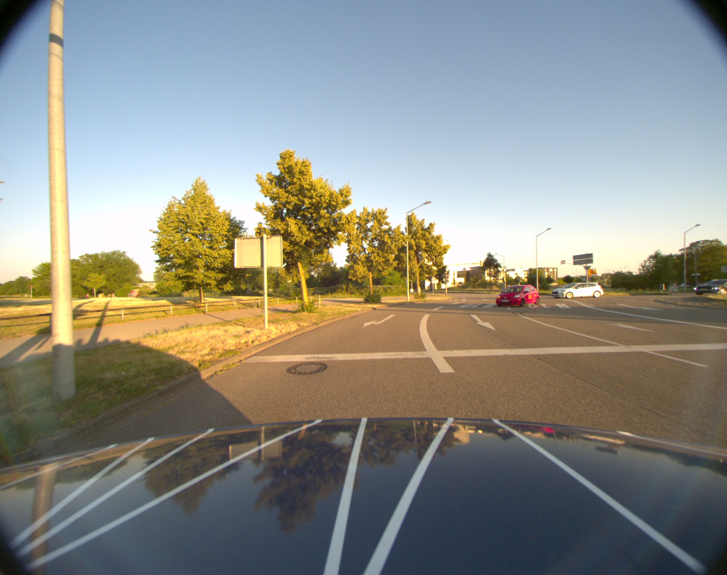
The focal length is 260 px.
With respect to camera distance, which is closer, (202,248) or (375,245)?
(202,248)

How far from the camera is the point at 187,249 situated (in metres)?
15.1

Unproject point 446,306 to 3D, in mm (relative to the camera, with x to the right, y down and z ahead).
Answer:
(6311, 1241, 19839)

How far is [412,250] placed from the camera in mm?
29526

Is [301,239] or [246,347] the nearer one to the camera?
[246,347]

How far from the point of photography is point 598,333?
293 inches

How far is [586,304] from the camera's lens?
17759 mm

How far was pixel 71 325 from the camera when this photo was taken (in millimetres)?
11229

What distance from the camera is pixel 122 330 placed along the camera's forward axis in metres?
10.3

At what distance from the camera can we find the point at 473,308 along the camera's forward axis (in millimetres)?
17482

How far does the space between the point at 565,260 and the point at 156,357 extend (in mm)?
58021

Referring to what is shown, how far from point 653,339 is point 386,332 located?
7.14 m

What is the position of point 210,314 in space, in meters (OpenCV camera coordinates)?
(-9.74, 1.49, 16.14)

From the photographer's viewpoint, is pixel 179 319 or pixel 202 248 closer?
pixel 179 319

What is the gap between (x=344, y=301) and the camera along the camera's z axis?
27.3 metres

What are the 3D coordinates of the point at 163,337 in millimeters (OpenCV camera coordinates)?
(-6815, 1600, 8644)

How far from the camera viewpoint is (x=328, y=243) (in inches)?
624

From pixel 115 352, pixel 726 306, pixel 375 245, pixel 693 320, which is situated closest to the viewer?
pixel 115 352

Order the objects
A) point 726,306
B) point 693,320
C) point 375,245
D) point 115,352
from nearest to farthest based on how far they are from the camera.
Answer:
point 115,352 → point 693,320 → point 726,306 → point 375,245

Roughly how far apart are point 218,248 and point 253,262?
31.5 ft

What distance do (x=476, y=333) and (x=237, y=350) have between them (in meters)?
7.09

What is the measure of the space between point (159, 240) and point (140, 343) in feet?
34.6

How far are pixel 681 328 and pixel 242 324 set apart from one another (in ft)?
52.9
